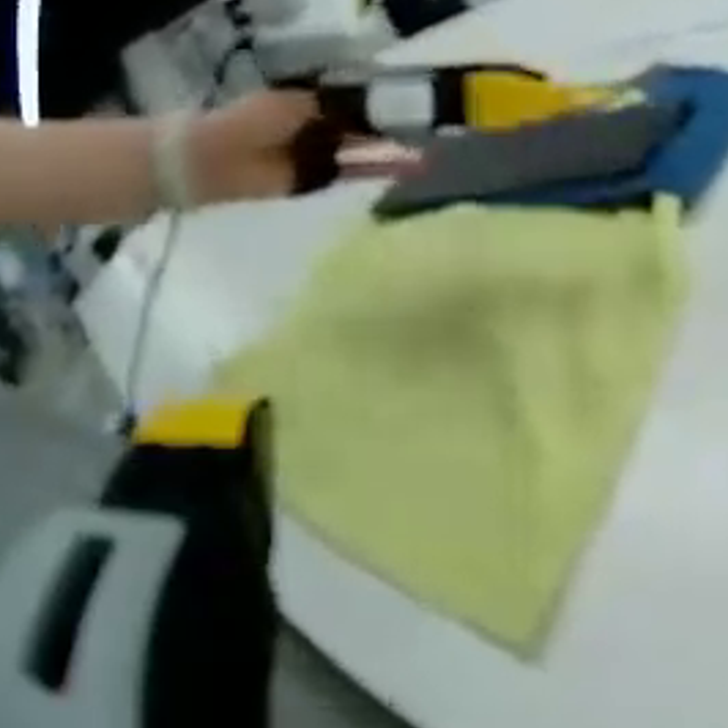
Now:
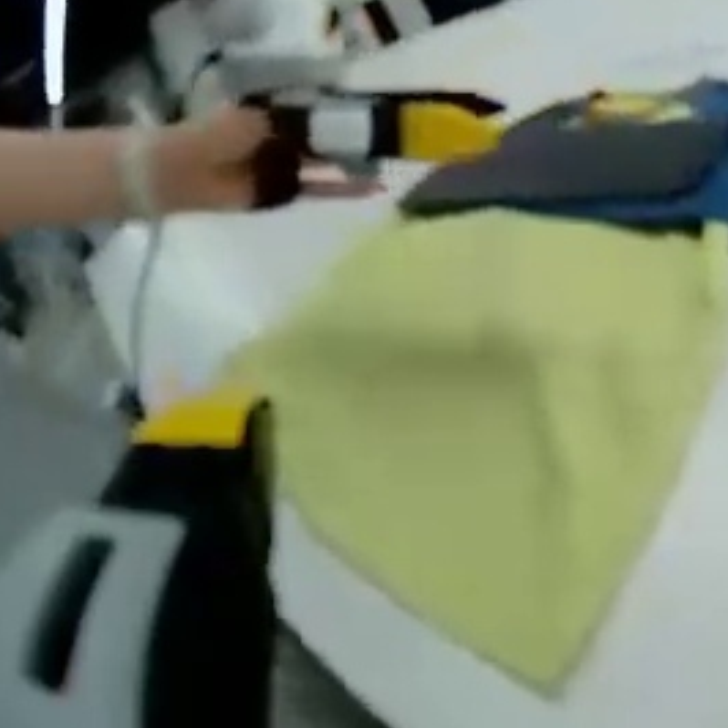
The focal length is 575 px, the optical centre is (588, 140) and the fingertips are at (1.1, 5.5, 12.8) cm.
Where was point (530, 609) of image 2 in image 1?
[506, 576]
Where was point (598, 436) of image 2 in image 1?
[563, 409]
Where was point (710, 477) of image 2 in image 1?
[666, 439]
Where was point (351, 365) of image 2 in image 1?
[337, 362]
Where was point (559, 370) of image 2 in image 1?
[527, 350]
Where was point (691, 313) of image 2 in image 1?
[644, 285]
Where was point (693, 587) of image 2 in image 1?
[660, 558]
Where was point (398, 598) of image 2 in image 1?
[387, 577]
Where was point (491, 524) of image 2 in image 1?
[468, 498]
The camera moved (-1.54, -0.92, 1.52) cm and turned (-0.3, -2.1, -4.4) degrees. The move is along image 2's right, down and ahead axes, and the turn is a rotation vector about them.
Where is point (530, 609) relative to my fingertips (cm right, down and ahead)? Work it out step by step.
Match in image 1: (506, 576)
Lens distortion: too large to triangulate
Depth ≈ 15.1 cm
Right of the camera ≈ -2.0 cm
Down from the camera ≈ 16.4 cm
Offset = (right, down, depth) - fingertips = (-2.0, 16.4, 15.1) - (1.1, 5.5, 12.8) = (-3.1, 10.9, 2.3) cm
Between the fingers? no
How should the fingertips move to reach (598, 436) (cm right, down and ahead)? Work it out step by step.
Match in image 1: (563, 409)
Lens distortion: too large to triangulate
Depth ≈ 21.3 cm
Right of the camera ≈ 0.4 cm
Down from the camera ≈ 12.1 cm
Offset = (right, down, depth) - fingertips = (0.4, 12.1, 21.3) - (1.1, 5.5, 12.8) = (-0.7, 6.6, 8.5) cm
Between the fingers? no
